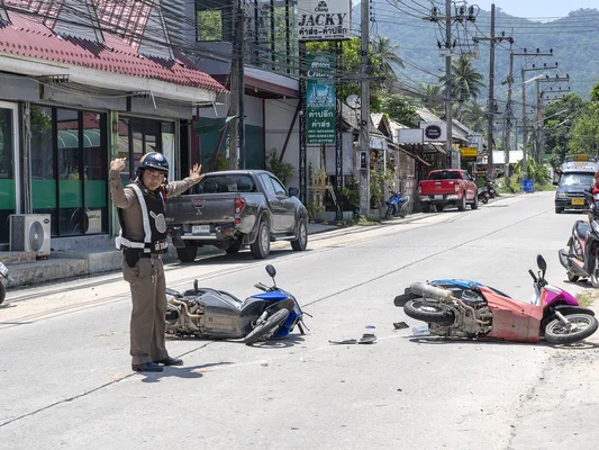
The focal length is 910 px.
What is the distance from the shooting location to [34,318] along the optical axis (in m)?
11.9

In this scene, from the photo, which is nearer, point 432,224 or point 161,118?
point 161,118

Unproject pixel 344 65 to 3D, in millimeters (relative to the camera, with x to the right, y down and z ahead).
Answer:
(1985, -7023, 40296)

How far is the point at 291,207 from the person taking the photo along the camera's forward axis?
69.2ft

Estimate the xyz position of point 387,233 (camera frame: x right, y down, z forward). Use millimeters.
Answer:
(2689, 258, 27976)

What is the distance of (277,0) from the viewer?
118ft

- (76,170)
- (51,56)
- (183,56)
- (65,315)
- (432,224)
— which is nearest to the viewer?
(65,315)

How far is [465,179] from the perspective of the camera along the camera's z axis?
43928 millimetres

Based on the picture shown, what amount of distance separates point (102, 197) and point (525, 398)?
17.1 metres

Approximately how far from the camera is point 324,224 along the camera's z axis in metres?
34.3

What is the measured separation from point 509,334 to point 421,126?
43.2 m

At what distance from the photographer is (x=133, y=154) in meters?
24.0

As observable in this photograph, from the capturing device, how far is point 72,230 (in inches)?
846

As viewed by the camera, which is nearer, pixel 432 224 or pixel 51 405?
pixel 51 405

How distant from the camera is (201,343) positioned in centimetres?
945

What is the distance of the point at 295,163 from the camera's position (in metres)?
37.5

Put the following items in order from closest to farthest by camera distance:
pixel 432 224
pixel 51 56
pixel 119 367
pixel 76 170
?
pixel 119 367 → pixel 51 56 → pixel 76 170 → pixel 432 224

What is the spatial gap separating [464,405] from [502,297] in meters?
2.46

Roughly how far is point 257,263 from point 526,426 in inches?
486

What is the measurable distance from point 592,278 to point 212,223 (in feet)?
26.3

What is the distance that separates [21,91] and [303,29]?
17.6 metres

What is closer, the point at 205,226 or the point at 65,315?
the point at 65,315

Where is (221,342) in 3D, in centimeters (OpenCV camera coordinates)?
(-80, 122, 947)
